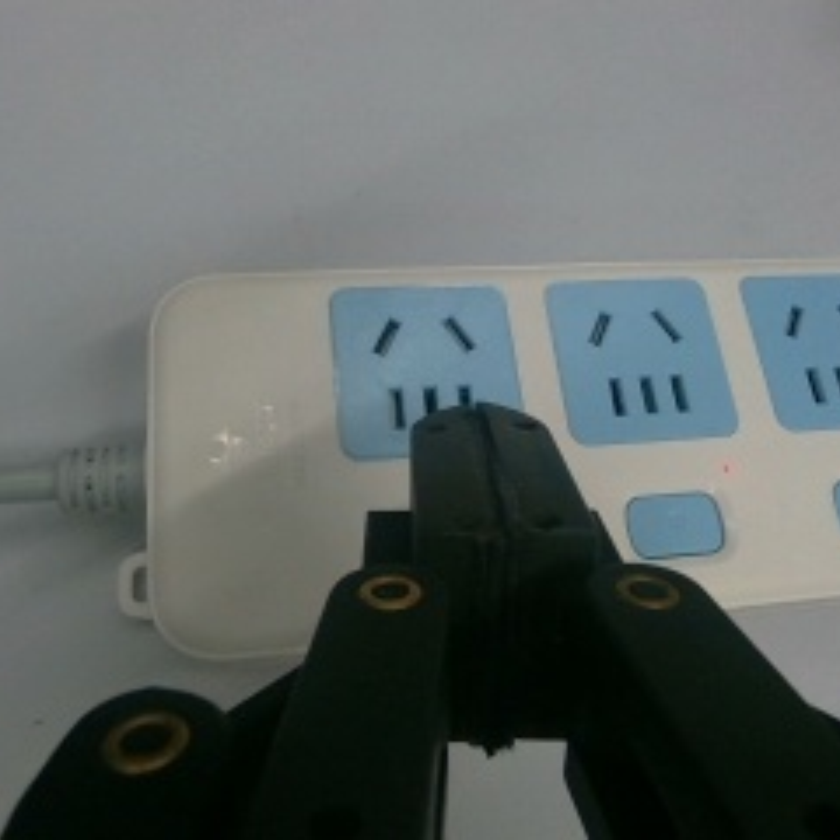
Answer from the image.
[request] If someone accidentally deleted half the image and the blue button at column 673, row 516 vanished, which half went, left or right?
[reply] Right.
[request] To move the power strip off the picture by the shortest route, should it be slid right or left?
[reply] Right.
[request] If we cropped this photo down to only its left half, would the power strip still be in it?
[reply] No.
